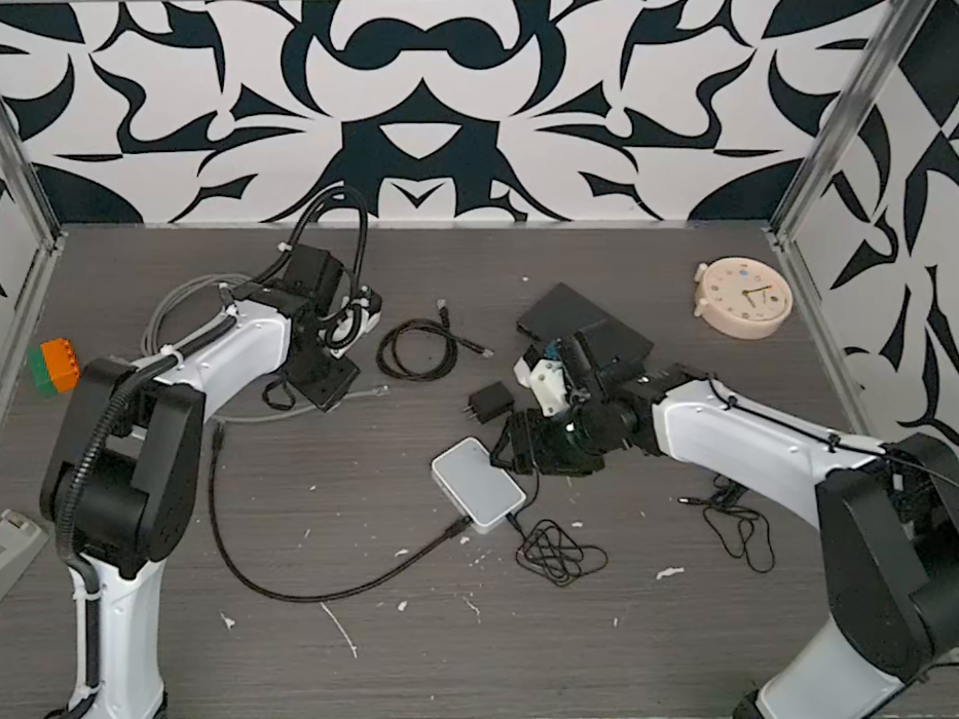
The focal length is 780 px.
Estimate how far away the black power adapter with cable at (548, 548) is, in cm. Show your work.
Opposite edges: (505, 523), (592, 573)
True span ≈ 11.1 cm
Span in the image = √((592 - 505)² + (573 - 523)²) = 100 px
Depth = focal length · true span / span in the image = 780 · 11.1 / 100 = 86.6 cm
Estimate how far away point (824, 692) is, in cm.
58.3
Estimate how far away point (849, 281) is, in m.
1.14
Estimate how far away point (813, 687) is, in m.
0.59
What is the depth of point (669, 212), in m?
1.29
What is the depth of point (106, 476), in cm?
54.1
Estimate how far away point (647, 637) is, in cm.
84.4
